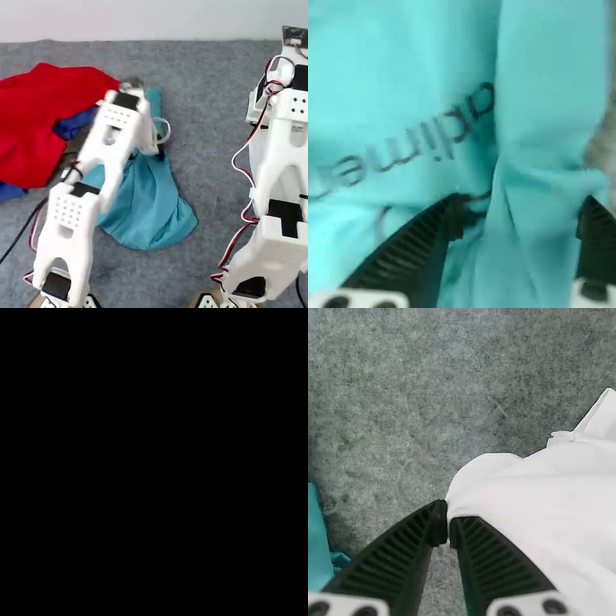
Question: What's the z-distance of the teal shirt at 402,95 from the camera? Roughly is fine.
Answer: I'd estimate 0.13 m.

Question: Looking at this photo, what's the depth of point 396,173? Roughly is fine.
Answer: 0.14 m from the camera.

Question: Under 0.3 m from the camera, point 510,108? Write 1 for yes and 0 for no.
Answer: 1

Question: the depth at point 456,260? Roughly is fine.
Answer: It's roughly 0.13 m from the lens.

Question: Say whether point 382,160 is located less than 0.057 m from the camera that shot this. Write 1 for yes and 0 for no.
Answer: 0

